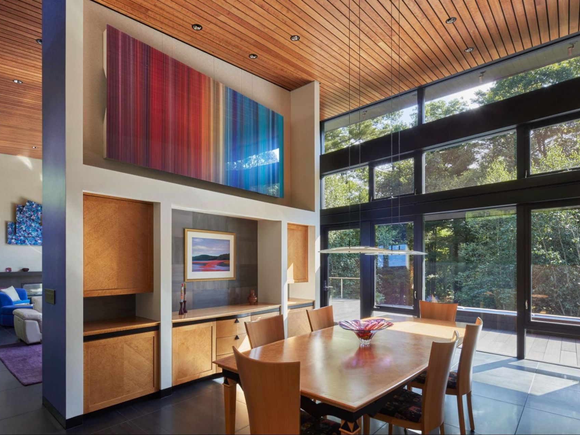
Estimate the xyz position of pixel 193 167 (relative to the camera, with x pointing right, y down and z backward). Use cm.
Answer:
(-123, -64, -470)

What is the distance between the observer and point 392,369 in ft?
8.42

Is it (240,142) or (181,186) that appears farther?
(240,142)

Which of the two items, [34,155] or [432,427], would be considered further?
[34,155]

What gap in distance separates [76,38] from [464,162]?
5143mm

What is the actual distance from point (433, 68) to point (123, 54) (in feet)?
14.3

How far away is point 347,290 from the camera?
6.96 meters

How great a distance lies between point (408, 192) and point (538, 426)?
3.73 meters

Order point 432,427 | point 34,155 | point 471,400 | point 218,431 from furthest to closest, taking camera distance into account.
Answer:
point 34,155, point 471,400, point 218,431, point 432,427

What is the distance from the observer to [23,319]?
20.4 feet

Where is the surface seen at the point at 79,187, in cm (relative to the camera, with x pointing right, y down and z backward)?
(-192, -27, -334)

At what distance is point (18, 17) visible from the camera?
4.17 metres

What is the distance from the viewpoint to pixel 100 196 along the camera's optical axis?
3.61 m

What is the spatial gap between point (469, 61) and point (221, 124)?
3765 mm

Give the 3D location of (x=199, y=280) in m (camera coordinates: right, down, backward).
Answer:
(-1.20, 0.84, -4.85)

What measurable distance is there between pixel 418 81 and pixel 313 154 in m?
2.07

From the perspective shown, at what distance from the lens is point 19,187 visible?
9.63 metres

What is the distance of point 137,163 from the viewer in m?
4.09

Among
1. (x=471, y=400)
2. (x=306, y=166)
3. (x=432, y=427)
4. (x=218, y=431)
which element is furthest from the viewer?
(x=306, y=166)

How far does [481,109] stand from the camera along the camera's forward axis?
534 cm

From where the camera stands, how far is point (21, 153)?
9521 millimetres

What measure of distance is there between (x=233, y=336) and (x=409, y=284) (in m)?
3.07
